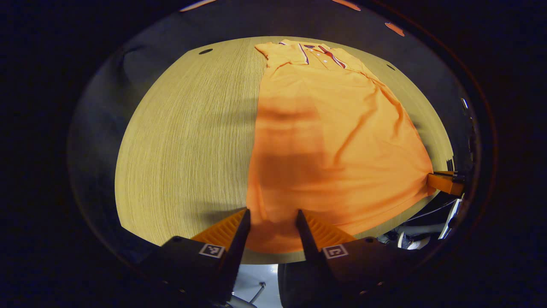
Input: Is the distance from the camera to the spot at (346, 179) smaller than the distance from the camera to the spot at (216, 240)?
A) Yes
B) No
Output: B
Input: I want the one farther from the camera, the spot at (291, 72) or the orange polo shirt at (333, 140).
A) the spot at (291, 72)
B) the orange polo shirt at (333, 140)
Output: A
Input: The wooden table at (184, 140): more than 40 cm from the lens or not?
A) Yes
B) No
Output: B
